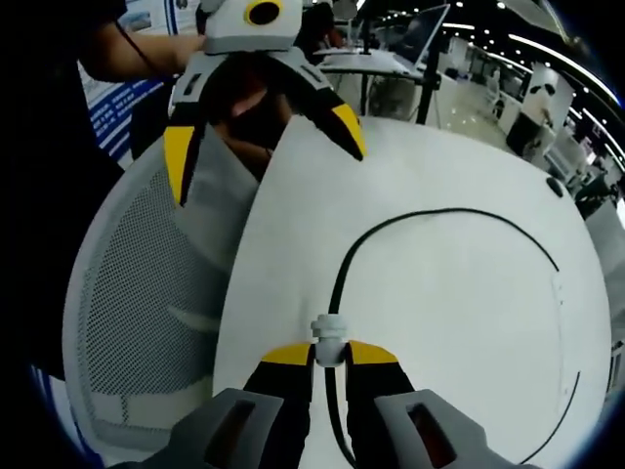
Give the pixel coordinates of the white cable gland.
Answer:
(330, 336)

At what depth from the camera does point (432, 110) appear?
1.433 metres

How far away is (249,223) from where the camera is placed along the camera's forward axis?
0.940ft

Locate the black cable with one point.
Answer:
(342, 273)

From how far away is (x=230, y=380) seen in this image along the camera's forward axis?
174 millimetres

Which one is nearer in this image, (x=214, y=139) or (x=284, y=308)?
(x=284, y=308)

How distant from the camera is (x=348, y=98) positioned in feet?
4.426

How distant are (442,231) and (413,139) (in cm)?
27.0

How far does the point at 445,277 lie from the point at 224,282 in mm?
304

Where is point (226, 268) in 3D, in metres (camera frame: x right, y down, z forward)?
(-0.138, 0.037, 0.275)

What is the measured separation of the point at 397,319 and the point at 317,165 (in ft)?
0.922

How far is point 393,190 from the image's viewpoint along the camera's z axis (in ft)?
1.037

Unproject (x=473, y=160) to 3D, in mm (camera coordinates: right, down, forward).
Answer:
(375, -203, 381)

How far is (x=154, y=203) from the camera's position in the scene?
19.2 cm

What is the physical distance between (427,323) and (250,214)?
0.282 metres

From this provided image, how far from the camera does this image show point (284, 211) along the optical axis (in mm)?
296

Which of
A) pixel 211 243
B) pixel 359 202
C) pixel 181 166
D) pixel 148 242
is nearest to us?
pixel 181 166

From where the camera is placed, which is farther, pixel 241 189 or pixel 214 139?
pixel 241 189

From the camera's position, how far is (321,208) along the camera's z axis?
0.976 feet
